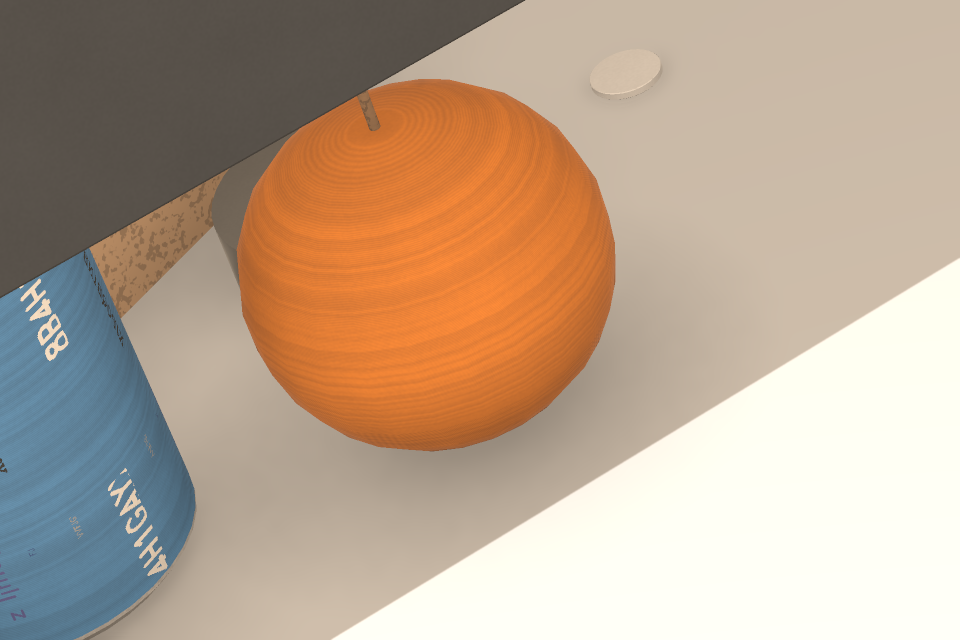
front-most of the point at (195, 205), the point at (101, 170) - The point at (101, 170).
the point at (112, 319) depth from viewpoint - 31.6 inches.
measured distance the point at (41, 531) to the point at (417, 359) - 3.5 inches.
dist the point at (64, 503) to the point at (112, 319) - 1.6 inches.
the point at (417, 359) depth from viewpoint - 30.9 inches.
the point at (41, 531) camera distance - 31.2 inches.
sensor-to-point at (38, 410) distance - 30.7 inches.
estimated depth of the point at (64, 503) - 31.2 inches.
